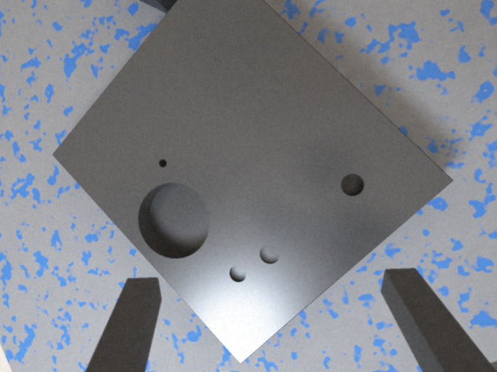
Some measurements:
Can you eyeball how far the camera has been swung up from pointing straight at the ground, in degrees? roughly 12°
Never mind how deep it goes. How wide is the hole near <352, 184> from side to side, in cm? roughly 1.3 centimeters
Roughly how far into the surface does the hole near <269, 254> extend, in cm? roughly 0.4 centimeters
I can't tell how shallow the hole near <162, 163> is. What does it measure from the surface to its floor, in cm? roughly 0.9 centimeters
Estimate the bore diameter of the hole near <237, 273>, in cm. roughly 1.1 centimeters
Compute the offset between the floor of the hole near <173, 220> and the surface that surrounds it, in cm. roughly 1.6 centimeters
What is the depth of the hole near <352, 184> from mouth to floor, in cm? roughly 1.5 centimeters
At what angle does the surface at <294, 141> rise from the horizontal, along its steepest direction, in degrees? roughly 0°
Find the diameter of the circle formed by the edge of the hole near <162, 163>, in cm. roughly 0.5 centimeters
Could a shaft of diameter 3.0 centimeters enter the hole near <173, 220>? yes
